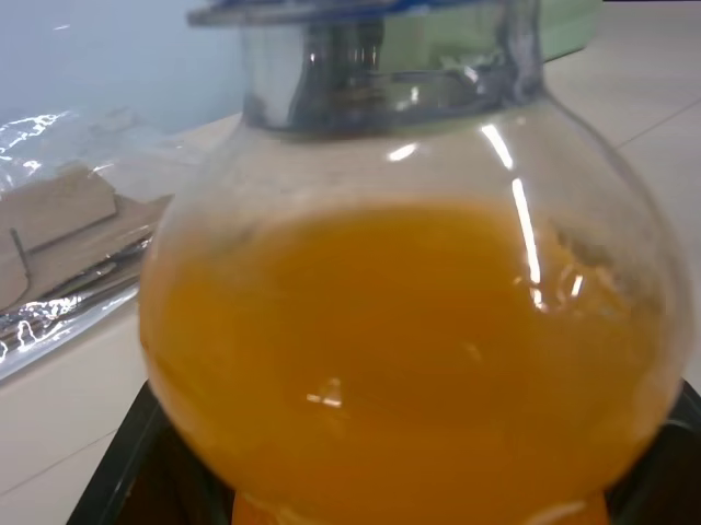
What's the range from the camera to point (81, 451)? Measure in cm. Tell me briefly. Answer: Maybe 15.7 centimeters.
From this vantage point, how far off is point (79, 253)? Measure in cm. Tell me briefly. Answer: Maybe 21.6 centimeters.
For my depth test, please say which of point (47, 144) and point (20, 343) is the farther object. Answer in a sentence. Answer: Point (47, 144) is deeper.
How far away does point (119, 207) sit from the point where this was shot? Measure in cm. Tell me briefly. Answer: Close to 24.6 centimeters.
